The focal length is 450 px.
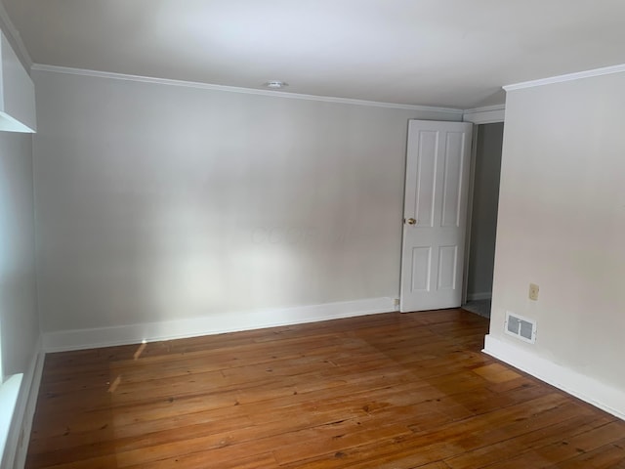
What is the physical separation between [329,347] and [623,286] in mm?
2210

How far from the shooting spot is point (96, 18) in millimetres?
2221

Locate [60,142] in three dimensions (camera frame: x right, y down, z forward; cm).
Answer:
(-196, -72, 347)

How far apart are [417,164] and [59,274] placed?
11.5 feet

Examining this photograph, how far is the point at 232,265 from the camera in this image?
4145 mm

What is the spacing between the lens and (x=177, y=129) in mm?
3801

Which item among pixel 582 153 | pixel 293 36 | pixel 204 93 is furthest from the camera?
pixel 204 93

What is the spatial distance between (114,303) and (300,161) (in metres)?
2.08

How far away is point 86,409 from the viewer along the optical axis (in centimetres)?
280

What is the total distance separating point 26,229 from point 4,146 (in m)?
0.97

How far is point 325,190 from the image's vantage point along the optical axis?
4.45 metres

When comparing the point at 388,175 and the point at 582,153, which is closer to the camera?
the point at 582,153

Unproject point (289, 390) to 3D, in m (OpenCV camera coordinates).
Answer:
(-0.16, 1.08, 3.12)

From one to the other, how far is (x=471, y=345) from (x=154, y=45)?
3446 mm

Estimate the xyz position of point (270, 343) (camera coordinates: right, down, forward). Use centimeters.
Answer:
(-38, 96, 396)

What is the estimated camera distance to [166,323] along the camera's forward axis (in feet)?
13.0

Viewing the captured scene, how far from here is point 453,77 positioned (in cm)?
331

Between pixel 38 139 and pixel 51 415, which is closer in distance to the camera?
pixel 51 415

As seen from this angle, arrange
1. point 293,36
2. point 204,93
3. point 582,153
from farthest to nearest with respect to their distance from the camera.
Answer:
point 204,93
point 582,153
point 293,36

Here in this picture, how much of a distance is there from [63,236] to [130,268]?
0.56m

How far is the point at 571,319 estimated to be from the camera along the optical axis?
3178mm

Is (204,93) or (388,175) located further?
(388,175)

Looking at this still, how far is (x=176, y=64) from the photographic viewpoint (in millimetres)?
3178
